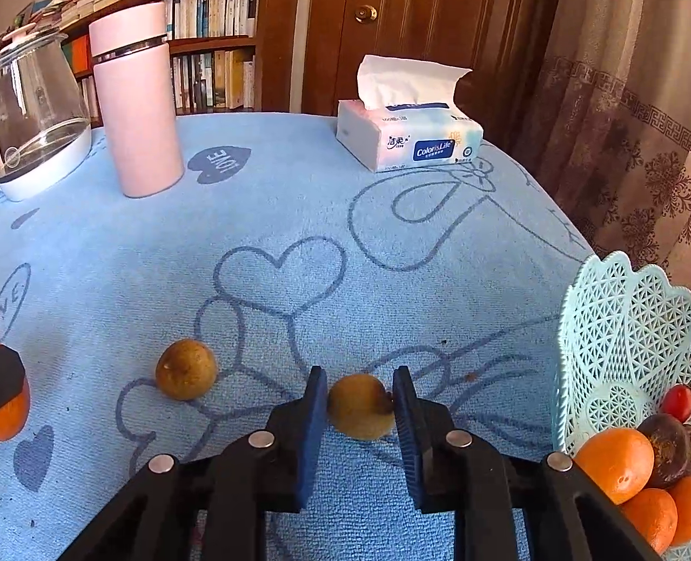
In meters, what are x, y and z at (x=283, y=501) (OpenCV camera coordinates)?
(-0.014, 0.050, 0.062)

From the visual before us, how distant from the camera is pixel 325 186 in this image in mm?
257

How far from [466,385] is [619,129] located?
80.0 centimetres

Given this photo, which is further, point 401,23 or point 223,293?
point 401,23

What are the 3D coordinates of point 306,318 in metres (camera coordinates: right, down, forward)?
(-0.020, 0.019, 0.166)

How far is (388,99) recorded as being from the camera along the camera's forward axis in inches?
11.17

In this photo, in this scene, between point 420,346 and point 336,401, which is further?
point 420,346

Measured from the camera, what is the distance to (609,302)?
15.1cm

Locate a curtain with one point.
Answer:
(658, 146)

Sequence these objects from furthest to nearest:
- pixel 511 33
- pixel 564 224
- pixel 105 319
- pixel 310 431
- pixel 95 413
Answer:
pixel 511 33
pixel 564 224
pixel 105 319
pixel 95 413
pixel 310 431

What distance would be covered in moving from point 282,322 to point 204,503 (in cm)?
10.6

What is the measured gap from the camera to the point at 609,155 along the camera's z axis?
0.567 meters

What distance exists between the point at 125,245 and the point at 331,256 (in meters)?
0.147

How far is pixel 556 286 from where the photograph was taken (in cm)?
20.1

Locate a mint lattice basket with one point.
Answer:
(647, 318)

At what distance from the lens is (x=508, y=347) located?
16.3 centimetres

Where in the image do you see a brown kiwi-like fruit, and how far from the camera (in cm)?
(361,407), 11.7 cm

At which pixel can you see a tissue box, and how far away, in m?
(409, 135), 0.272 m

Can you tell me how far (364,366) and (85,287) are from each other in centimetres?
18.0

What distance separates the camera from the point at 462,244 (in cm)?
22.0

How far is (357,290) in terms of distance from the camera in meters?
0.183
